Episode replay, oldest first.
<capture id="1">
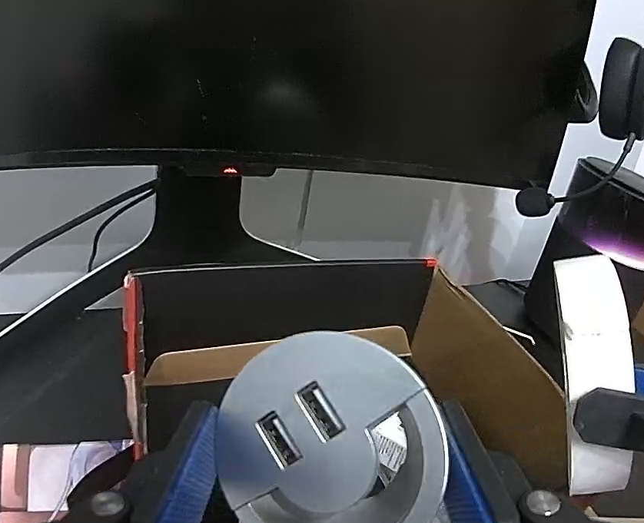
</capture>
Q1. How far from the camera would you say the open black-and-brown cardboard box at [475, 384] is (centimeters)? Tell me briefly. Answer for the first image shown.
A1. The depth is 32.6 cm.

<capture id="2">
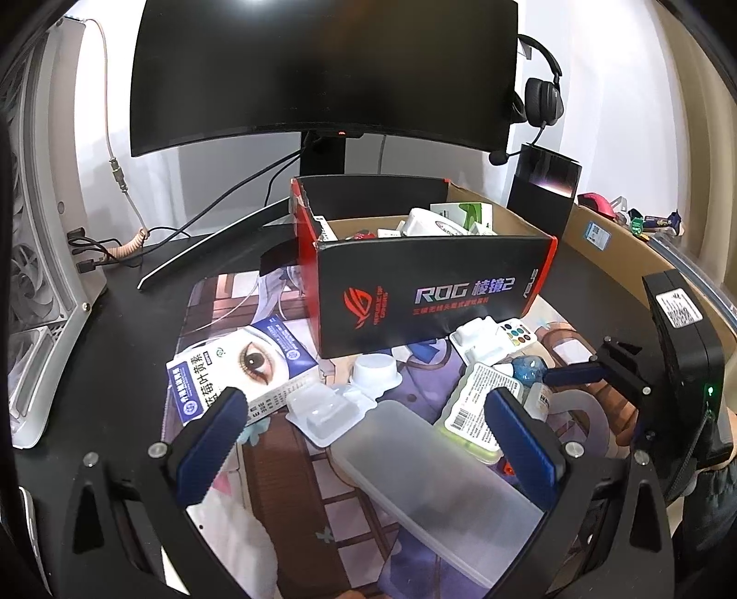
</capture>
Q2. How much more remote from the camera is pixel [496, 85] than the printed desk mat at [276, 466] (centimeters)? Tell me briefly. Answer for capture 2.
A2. by 17.8 cm

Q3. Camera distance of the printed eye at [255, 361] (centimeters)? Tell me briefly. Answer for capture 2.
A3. Somewhere near 18.9 cm.

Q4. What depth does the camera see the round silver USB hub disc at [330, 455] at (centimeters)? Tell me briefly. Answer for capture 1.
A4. The camera is 9.9 cm from the round silver USB hub disc at [330, 455].

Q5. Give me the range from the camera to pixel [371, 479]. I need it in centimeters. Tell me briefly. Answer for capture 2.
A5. It's roughly 14.0 cm from the lens.

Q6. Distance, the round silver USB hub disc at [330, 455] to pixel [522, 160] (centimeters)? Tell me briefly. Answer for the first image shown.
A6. Somewhere around 38.4 cm.

